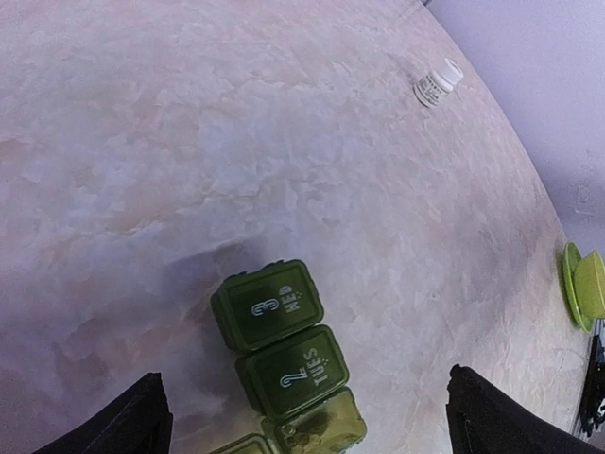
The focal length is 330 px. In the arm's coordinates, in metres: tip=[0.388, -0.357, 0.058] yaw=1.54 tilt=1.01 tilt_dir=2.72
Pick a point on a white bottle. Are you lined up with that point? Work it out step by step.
White bottle: at (440, 82)
Where the gripper would land, going straight down: (271, 389)
Offset right in the image ≈ 0.165 m
Offset up in the image ≈ 0.254 m
Image right, in the arm's axes = (cos(yaw), sin(yaw)) = (cos(1.54), sin(1.54)) = (0.031, 1.000)
Image up, in the arm's axes = (-sin(yaw), cos(yaw)) = (-1.000, 0.031)
Move = offset right × image right + offset up × image up = 0.165 × (0.031, 1.000) + 0.254 × (-1.000, 0.031) = (-0.249, 0.173) m
Target = tip + move = (0.388, -0.357) + (-0.249, 0.173) = (0.139, -0.184) m
Distance to move = √((-0.249)² + 0.173²) = 0.303 m
Lined up (within 0.02 m)? 0.303 ≥ 0.02, so no
